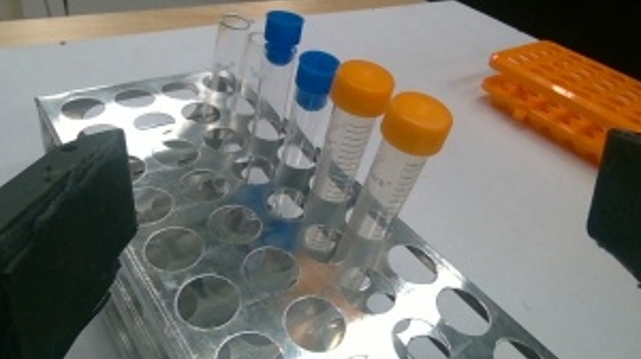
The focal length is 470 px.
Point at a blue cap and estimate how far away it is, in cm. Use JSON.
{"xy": [317, 71], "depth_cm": 17.0}
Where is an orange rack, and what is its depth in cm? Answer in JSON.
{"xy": [558, 90], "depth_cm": 40.5}
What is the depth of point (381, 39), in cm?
55.5
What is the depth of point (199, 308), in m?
0.14
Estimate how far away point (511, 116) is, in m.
0.45
